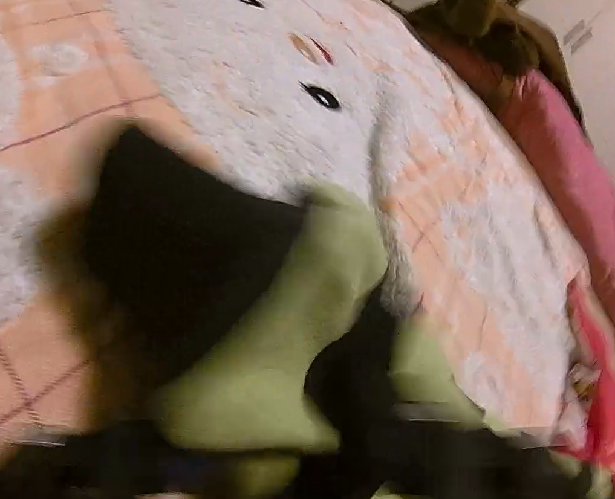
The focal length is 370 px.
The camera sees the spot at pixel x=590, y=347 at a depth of 29.5cm.
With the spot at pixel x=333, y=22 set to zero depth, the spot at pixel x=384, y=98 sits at -5.3cm.
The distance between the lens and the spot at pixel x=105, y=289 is 9.6cm.
